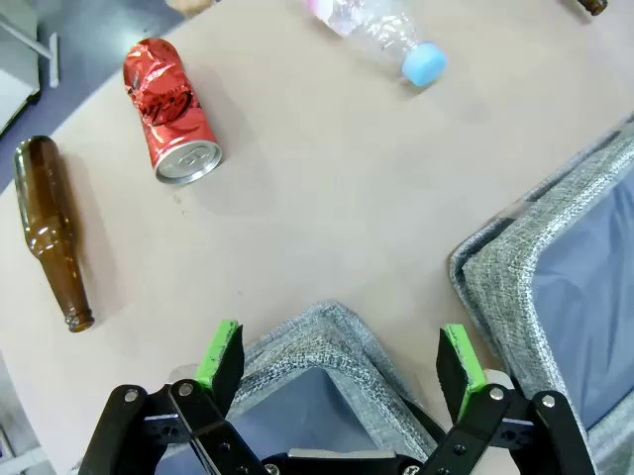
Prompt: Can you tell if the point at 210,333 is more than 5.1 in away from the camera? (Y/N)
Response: Y

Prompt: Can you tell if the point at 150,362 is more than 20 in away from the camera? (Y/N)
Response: N

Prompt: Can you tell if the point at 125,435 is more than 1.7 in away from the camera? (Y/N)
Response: Y

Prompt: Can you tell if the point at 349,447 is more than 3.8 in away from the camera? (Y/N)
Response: Y

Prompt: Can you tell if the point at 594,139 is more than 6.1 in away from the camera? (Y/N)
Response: Y

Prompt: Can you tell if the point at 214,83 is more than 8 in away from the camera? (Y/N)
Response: Y

